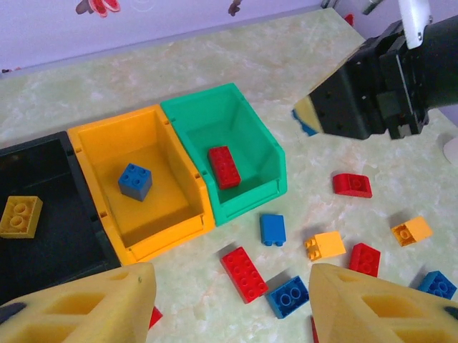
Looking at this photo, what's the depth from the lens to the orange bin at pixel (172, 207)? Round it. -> Around 40 cm
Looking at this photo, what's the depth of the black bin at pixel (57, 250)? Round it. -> Around 34 cm
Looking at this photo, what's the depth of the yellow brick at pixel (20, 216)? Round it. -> Around 33 cm
